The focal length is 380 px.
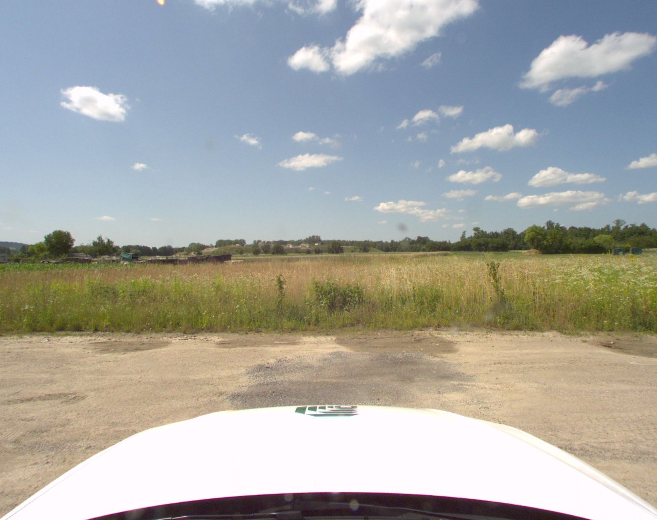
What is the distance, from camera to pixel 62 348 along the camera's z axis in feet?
22.1

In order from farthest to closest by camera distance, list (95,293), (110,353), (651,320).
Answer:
1. (95,293)
2. (651,320)
3. (110,353)

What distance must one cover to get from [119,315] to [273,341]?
162 inches

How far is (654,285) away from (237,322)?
10107mm

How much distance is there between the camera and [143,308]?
882 centimetres

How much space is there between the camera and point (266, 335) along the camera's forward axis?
24.9 feet

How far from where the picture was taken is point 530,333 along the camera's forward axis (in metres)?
7.33

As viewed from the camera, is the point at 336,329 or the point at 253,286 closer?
the point at 336,329

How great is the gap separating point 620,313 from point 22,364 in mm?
10919

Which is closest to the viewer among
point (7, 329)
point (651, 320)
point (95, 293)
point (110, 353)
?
point (110, 353)

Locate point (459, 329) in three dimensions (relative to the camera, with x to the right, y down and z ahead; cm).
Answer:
(261, 136, 766)

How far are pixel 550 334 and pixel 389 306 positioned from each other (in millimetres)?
3216

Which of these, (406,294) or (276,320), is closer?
(276,320)

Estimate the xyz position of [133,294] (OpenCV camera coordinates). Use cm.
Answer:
(-544, 94, 1047)

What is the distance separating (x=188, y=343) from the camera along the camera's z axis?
7.11 metres

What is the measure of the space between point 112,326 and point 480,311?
8243mm

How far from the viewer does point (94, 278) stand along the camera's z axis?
10880mm

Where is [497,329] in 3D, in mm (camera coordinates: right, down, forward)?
(3378, 1367, 7717)

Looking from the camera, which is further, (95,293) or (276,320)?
(95,293)

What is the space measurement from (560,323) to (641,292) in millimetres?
2248

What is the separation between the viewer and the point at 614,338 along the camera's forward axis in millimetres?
6982

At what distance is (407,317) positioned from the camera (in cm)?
826

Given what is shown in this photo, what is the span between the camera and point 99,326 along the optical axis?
8.44 m
